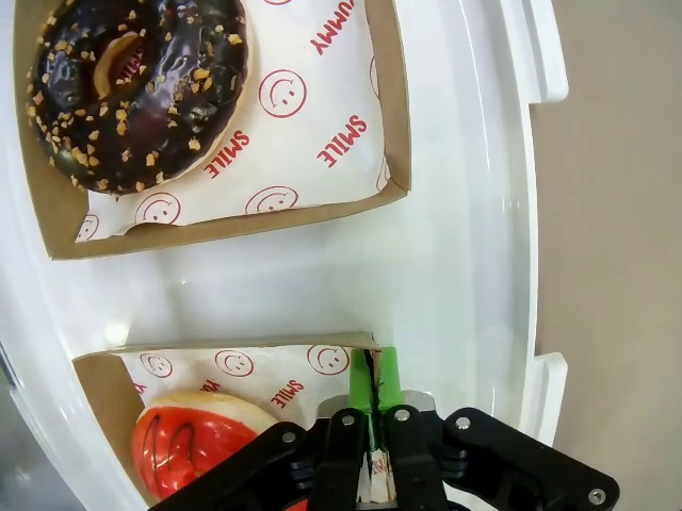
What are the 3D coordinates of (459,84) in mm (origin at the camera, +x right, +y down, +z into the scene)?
(43, -64, 125)

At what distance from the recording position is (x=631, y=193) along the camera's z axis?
0.457 feet

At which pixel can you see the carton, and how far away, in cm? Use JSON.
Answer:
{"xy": [214, 347], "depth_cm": 15.7}

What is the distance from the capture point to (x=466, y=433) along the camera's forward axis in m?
0.095

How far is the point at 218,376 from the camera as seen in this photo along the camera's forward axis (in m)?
0.161

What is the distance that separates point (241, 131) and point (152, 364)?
0.369 ft

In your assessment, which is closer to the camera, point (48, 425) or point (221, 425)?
point (221, 425)

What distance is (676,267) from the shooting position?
0.149 meters

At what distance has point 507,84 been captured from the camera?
0.115 meters

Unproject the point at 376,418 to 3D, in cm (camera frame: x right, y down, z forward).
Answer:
(1.2, 5.1, 11.7)

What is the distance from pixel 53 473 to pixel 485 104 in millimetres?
344

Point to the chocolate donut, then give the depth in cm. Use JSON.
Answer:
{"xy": [133, 89], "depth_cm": 9.8}

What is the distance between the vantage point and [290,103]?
0.129m

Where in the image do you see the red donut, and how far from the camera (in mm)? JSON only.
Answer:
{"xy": [193, 448], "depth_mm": 137}

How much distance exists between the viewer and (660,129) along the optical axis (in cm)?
12.9

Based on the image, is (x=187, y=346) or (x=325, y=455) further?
(x=187, y=346)

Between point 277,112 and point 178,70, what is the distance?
41 mm

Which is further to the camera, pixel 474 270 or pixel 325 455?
pixel 474 270

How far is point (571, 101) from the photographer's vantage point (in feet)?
0.427

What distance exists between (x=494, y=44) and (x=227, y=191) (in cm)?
10.7
